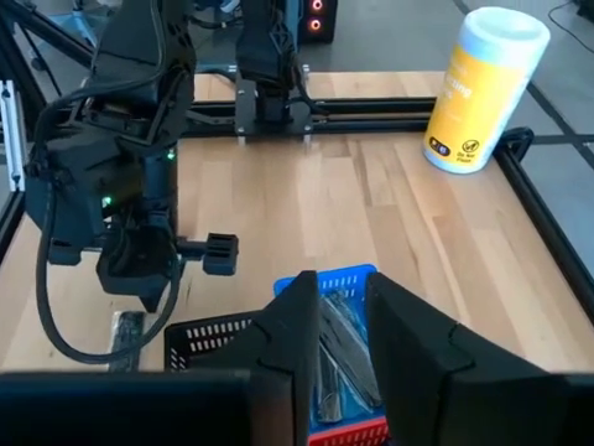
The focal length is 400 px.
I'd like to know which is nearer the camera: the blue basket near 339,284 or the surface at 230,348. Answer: surface at 230,348
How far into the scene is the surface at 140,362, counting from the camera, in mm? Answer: 427
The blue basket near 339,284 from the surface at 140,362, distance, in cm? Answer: 22.9
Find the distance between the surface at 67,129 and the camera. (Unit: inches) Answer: 11.9
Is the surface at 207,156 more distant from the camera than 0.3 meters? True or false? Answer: True
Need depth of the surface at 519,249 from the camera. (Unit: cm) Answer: 53.6
